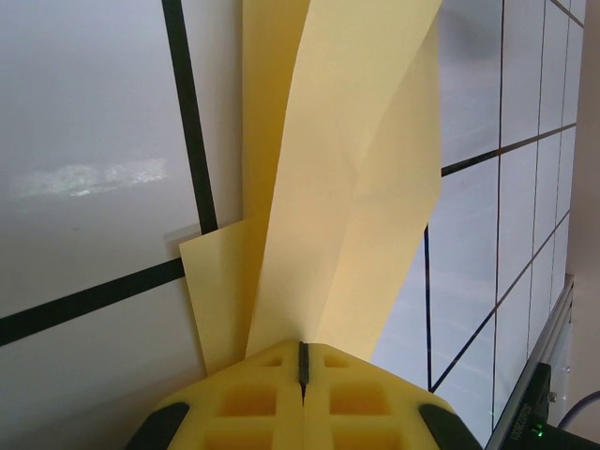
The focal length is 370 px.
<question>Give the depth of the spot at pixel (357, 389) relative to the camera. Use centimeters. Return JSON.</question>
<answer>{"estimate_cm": 7}</answer>
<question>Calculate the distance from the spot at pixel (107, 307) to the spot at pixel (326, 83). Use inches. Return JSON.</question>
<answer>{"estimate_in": 3}</answer>
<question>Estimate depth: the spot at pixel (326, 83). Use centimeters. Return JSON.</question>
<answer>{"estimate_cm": 9}</answer>
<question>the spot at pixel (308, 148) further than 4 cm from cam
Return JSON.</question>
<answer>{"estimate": true}</answer>
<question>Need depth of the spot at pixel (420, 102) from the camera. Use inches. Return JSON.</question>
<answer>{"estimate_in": 5}</answer>
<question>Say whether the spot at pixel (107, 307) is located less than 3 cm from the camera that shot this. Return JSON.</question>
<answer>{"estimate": false}</answer>
